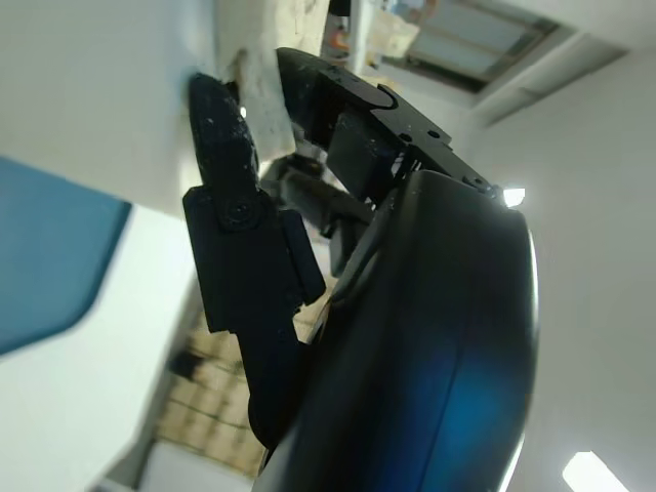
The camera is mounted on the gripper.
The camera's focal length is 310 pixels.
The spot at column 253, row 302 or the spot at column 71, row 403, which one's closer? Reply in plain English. Measured from the camera, the closer of the spot at column 71, row 403 and the spot at column 253, row 302 is the spot at column 253, row 302.
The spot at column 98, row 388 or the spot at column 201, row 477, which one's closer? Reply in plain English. Measured from the camera, the closer of the spot at column 201, row 477 and the spot at column 98, row 388 is the spot at column 98, row 388.
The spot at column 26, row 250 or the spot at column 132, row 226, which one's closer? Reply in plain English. Measured from the camera, the closer of the spot at column 132, row 226 and the spot at column 26, row 250 is the spot at column 26, row 250.
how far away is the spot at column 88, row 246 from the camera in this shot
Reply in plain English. The spot at column 88, row 246 sits 30.5 centimetres from the camera.
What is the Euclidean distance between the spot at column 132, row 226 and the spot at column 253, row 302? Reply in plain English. Straight-line distance, the spot at column 132, row 226 to the spot at column 253, row 302: 34.9 centimetres.
